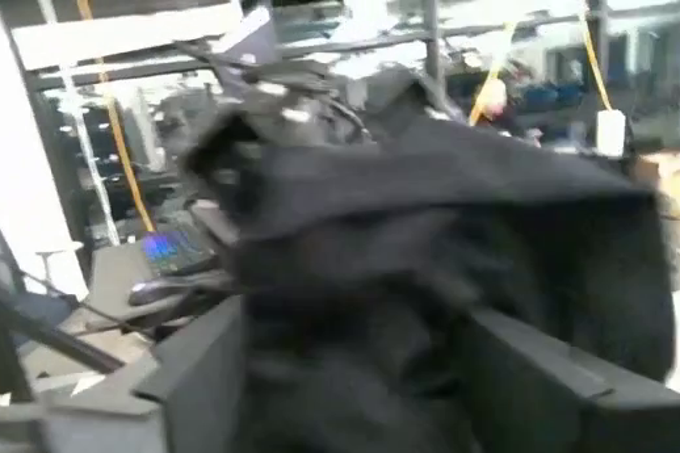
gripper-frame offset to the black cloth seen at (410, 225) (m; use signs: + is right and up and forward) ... [0.013, 0.024, -0.004]
